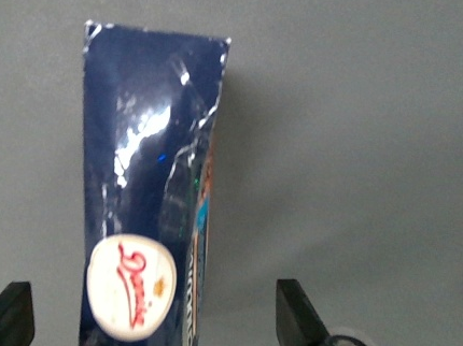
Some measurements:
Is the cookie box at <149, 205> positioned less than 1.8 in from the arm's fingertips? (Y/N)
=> N.
